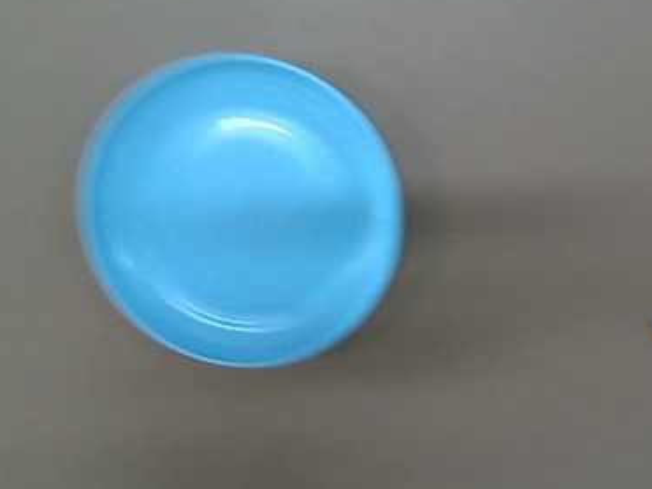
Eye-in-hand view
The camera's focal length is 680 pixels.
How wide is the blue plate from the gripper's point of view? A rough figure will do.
200mm
